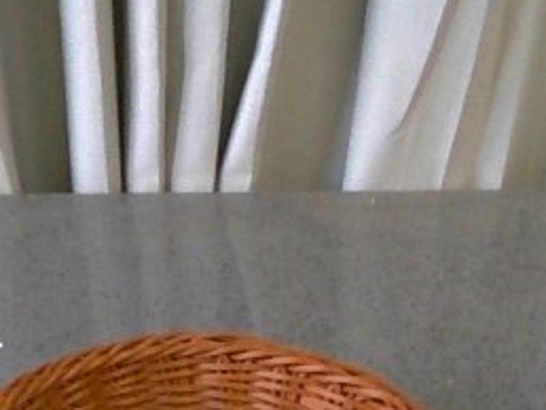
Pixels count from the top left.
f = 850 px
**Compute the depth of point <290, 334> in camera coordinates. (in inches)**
About 20.2 in.

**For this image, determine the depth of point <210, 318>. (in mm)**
About 526 mm.

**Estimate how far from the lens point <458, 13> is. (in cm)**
About 60.1 cm.

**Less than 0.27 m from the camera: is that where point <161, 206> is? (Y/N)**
N.

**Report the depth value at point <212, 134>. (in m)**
About 0.647 m.

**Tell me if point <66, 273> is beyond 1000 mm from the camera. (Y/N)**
N.

